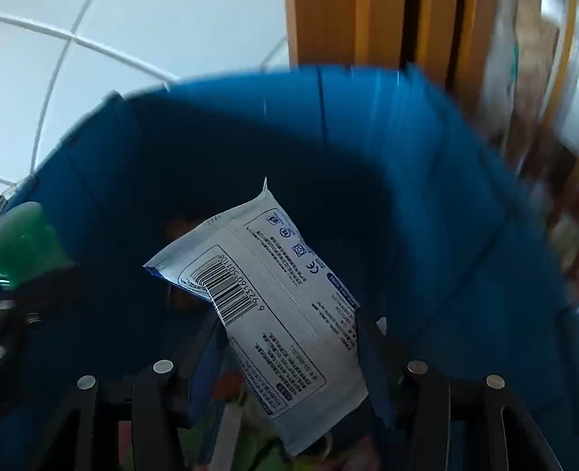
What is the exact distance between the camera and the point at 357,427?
0.901ft

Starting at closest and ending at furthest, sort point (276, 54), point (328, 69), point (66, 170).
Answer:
1. point (66, 170)
2. point (328, 69)
3. point (276, 54)

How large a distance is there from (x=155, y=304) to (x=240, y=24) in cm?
56.8

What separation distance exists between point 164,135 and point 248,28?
338 millimetres

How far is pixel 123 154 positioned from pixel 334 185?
0.323 meters

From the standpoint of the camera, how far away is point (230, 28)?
18.11 inches

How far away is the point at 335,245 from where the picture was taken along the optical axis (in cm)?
47.1

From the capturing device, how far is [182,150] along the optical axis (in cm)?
37.7

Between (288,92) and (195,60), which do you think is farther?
(195,60)

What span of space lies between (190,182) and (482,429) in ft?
1.460

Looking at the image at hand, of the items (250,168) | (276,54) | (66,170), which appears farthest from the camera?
(276,54)

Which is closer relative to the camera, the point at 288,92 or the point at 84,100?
the point at 288,92

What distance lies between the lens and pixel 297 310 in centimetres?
11.8

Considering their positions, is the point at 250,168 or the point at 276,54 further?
the point at 276,54

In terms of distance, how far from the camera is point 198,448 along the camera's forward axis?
227mm

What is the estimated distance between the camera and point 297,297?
121 mm

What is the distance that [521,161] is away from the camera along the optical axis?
0.701m

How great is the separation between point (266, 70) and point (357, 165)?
20.0cm

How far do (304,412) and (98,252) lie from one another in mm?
280

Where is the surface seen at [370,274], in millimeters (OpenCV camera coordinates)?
(125, 59, 411)

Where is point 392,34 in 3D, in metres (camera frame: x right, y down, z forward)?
(0.230, -0.455, 0.471)

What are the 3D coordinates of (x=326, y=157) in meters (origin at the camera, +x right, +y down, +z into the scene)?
(0.056, -0.120, 0.410)

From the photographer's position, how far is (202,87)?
0.321 metres
